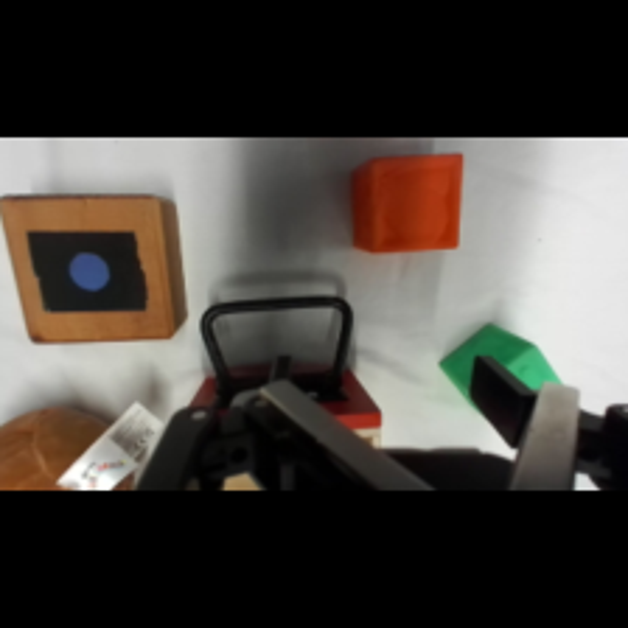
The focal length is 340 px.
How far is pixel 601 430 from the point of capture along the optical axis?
0.102 m

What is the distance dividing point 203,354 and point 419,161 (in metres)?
0.204

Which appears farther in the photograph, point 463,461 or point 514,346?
point 514,346

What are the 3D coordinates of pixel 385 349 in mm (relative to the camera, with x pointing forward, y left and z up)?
(283, -59, -26)

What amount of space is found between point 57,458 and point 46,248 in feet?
0.427

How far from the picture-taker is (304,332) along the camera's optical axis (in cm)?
27.2

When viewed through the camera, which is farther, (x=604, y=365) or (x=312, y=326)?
(x=604, y=365)

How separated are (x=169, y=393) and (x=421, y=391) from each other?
0.212 metres

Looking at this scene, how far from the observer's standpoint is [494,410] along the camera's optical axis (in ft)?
0.427

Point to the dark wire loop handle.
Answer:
(276, 335)

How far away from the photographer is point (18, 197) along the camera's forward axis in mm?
199

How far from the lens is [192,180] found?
23.7 centimetres

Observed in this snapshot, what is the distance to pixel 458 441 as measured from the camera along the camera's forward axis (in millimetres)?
313

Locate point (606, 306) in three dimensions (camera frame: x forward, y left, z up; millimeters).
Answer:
(296, -255, 10)

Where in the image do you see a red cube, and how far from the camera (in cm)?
(407,200), 20.4 cm

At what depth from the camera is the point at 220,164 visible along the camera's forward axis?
23.6 cm

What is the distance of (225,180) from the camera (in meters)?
0.239

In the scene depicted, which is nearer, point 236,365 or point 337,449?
point 337,449

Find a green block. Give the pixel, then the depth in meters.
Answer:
[489,343], 0.270 meters

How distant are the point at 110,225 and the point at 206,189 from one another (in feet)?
0.222
